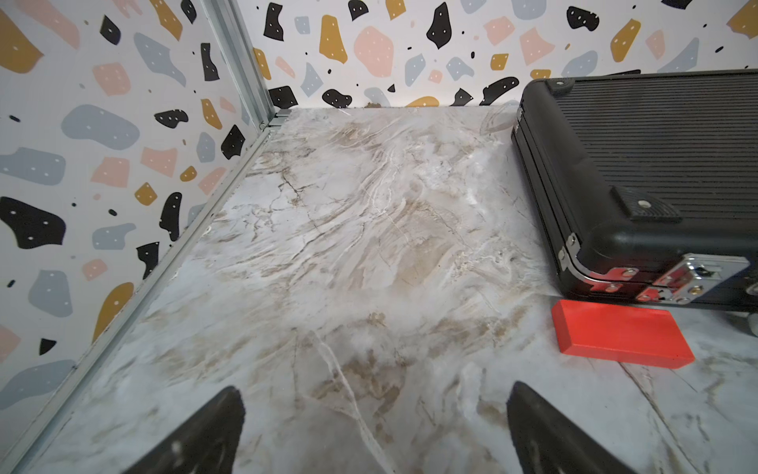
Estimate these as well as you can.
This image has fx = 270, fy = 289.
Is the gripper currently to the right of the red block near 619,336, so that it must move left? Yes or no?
no
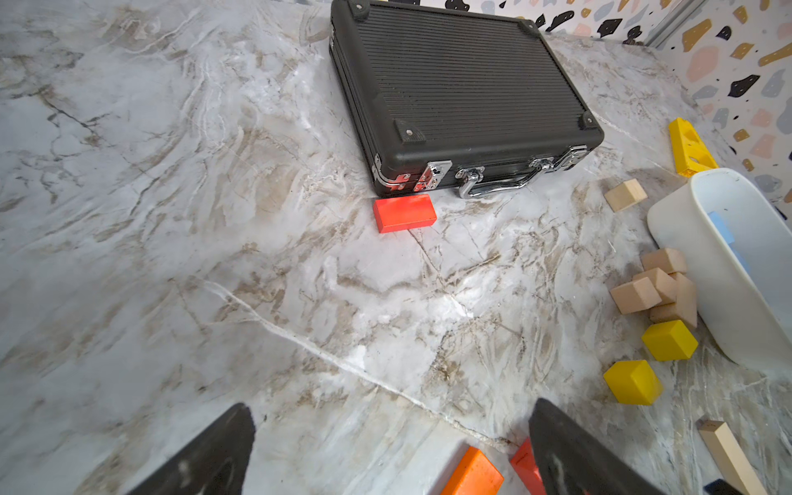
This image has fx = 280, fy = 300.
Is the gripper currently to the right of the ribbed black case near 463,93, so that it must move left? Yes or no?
no
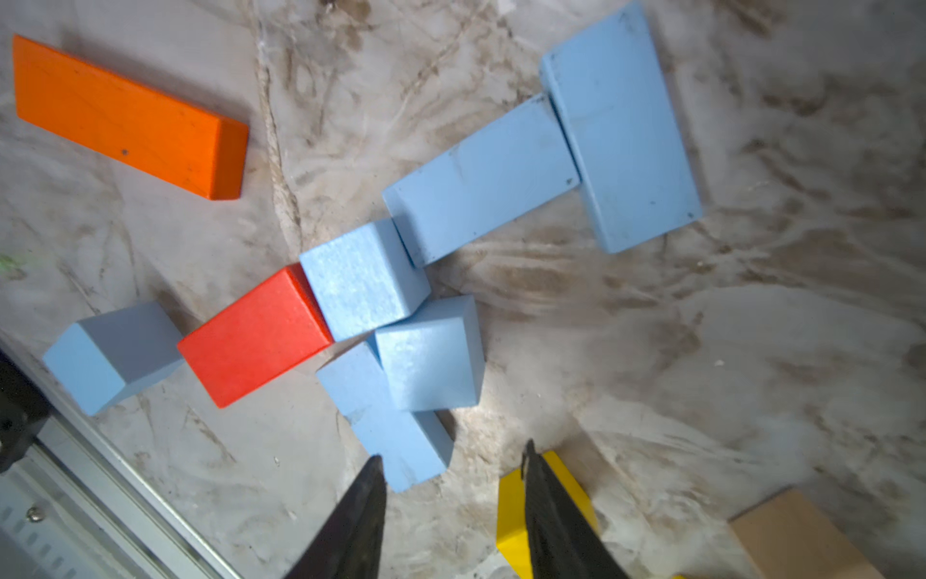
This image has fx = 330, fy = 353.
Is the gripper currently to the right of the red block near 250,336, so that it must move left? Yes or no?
yes
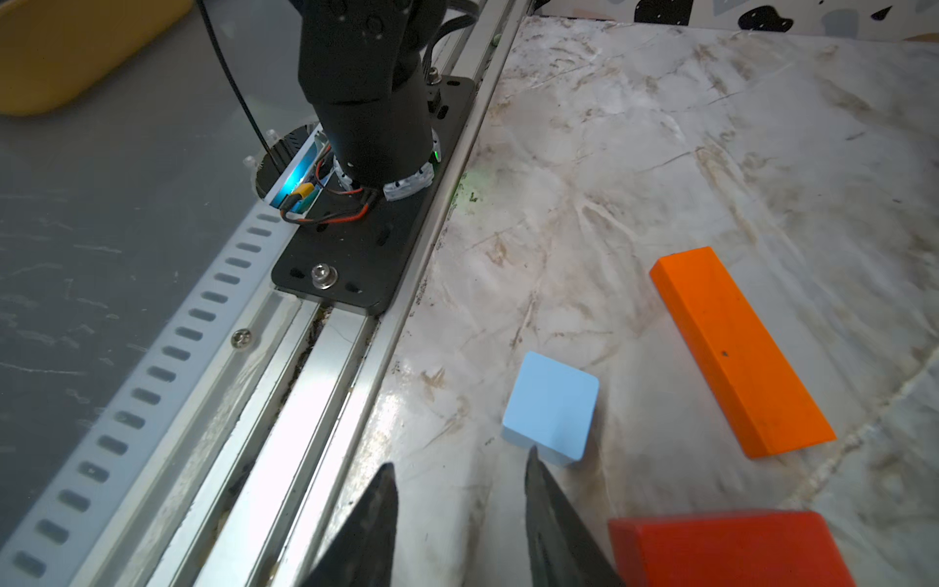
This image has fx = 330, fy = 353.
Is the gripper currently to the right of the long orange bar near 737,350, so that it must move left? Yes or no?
no
